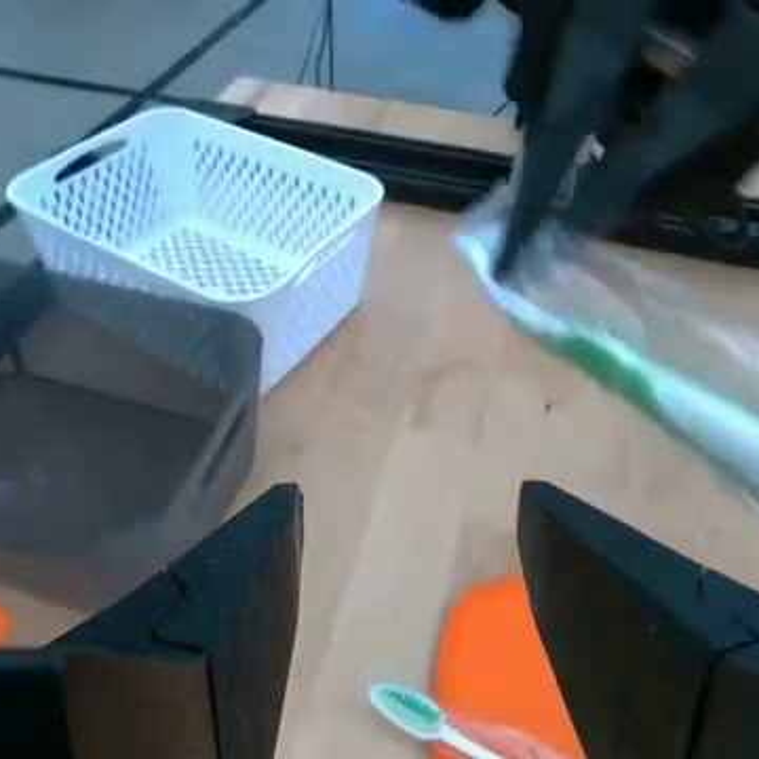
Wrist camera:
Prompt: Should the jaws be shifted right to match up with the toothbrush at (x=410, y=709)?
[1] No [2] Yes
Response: 2

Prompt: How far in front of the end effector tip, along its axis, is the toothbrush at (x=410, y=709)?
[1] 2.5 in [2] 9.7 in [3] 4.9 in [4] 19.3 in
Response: 3

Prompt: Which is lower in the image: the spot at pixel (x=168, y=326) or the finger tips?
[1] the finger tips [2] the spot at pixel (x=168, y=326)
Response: 1

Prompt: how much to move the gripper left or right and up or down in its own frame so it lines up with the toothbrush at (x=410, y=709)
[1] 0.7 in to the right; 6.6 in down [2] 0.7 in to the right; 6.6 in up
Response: 1

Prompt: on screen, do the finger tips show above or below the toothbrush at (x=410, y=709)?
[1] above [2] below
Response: 1

